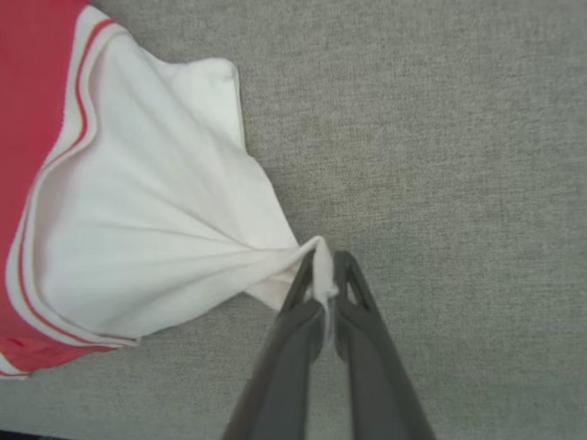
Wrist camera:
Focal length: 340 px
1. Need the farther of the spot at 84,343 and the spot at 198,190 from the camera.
The spot at 84,343
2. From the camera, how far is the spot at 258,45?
13.6 cm
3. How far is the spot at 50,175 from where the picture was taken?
13.3 cm
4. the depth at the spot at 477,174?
12.2 cm
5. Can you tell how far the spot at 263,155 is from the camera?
13.8 cm
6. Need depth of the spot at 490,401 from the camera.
12.9 cm
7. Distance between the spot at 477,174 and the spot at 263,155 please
8.3 cm
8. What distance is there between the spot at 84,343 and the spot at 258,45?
14.1 cm
